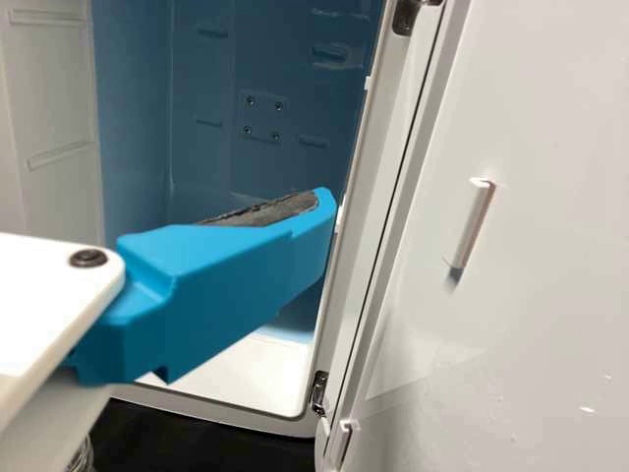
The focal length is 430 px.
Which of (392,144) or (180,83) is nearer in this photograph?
(392,144)

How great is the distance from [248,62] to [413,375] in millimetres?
352

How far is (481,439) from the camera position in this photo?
5.81 inches

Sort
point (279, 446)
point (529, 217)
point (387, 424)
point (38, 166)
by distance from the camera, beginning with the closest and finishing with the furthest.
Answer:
point (529, 217) < point (387, 424) < point (38, 166) < point (279, 446)

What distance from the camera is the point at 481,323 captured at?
0.151 m

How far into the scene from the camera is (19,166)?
274 millimetres

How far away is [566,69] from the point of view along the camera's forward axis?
0.122m

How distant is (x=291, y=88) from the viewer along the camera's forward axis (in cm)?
43.6

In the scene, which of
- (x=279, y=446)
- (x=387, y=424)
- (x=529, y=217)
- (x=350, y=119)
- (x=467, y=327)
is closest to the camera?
(x=529, y=217)

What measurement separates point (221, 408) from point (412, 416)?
0.193 metres

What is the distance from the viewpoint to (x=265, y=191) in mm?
482

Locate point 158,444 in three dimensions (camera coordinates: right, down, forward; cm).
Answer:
(-11.5, 15.7, 32.7)

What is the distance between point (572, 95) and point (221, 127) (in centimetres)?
38.7

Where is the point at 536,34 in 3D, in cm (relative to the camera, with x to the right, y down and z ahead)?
(7.0, -6.3, 13.5)

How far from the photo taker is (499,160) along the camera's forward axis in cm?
14.7

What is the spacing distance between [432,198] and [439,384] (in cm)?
7.8

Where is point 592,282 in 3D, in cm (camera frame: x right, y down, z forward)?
(7.1, 1.2, 11.0)

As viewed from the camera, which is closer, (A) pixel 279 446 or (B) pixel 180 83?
(A) pixel 279 446

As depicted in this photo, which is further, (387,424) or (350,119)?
(350,119)

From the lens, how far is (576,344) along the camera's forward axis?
0.113 m

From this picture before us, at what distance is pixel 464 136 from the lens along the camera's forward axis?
16.8 centimetres

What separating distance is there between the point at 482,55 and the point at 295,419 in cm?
28.2

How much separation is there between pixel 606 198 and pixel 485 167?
50mm
